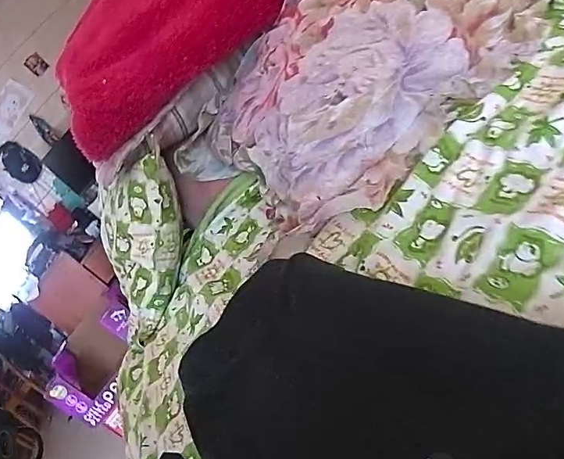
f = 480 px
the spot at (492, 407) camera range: 15 cm
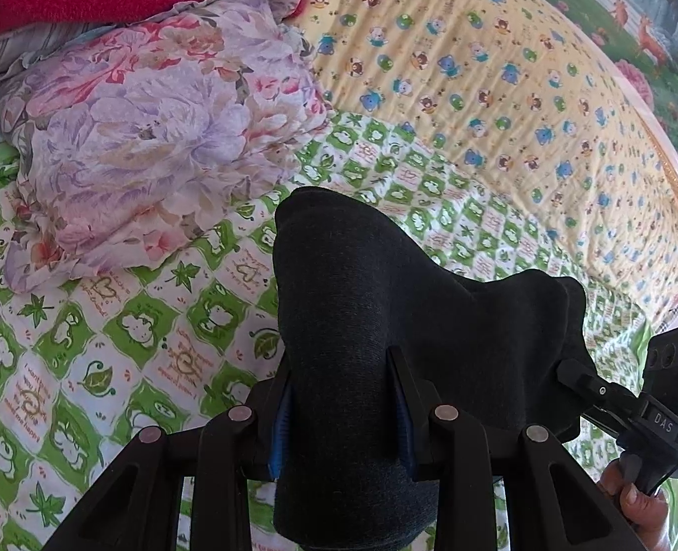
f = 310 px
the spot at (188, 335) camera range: 18 cm
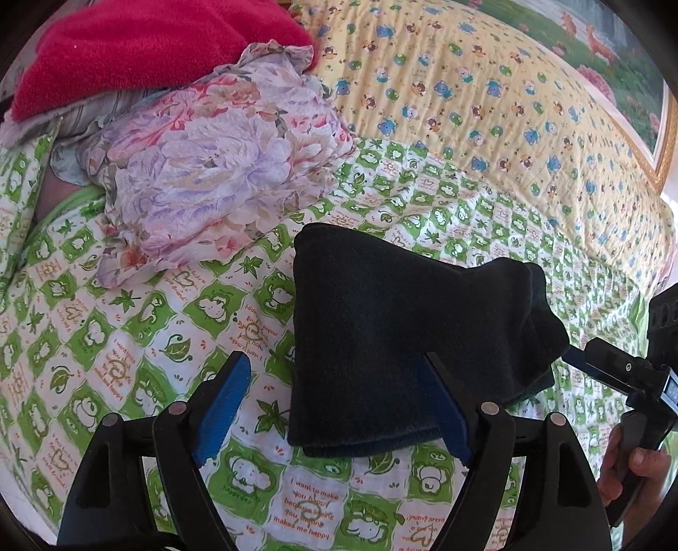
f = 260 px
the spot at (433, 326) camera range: 16 cm
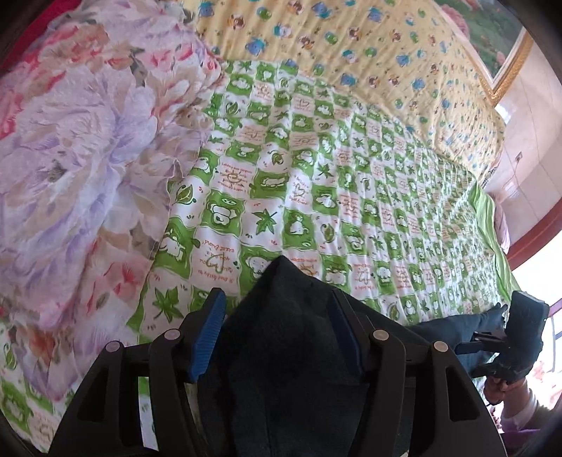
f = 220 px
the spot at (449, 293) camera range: 30 cm
